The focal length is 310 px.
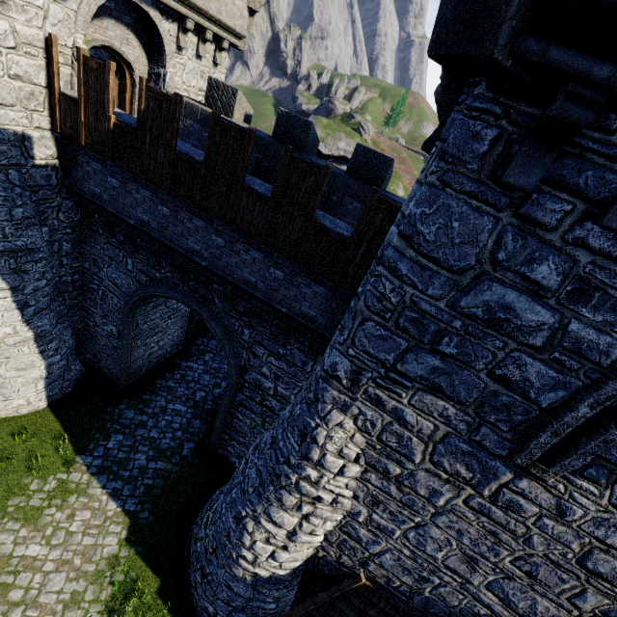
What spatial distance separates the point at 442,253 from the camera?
3.75 meters

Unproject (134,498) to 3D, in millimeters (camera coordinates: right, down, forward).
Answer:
(-6152, 6731, 10906)

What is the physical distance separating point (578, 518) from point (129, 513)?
12363 millimetres

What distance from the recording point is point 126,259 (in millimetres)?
10727

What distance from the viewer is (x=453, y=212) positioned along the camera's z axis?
354cm

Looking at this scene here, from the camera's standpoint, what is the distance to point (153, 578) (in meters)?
9.47

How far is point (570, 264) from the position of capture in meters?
3.32

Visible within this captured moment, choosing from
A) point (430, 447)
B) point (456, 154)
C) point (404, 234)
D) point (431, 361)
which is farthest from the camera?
point (430, 447)

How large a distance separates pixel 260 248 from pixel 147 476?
32.6ft

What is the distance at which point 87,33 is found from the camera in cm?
898

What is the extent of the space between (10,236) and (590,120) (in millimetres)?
12753

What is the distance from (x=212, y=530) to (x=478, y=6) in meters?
11.1

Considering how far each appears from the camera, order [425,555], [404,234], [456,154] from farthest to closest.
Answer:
[425,555], [404,234], [456,154]

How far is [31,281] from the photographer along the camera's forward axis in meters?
9.98

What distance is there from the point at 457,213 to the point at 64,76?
11015 mm

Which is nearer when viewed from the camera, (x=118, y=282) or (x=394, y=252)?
(x=394, y=252)

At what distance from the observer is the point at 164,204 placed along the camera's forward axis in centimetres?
858

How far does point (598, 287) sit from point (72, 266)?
14.5m

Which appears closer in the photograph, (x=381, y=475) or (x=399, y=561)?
(x=381, y=475)

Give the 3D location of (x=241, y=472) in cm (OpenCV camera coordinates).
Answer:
(-165, 406, 762)

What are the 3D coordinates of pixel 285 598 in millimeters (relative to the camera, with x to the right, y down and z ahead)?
(-609, 7784, 8289)

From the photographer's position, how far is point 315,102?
7425 centimetres

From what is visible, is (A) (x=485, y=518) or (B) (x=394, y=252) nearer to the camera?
(B) (x=394, y=252)
